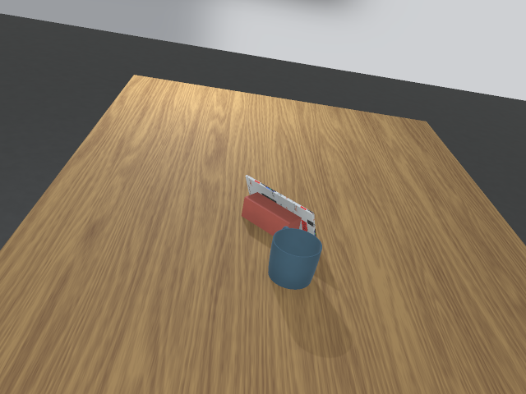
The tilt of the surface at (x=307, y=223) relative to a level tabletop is 65 deg.
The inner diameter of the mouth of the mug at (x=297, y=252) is 8.3 cm.
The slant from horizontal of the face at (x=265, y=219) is 90 deg.
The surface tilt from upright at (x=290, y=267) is 2 deg.
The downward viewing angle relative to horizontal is 29 deg.
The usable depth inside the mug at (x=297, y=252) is 6.8 cm.
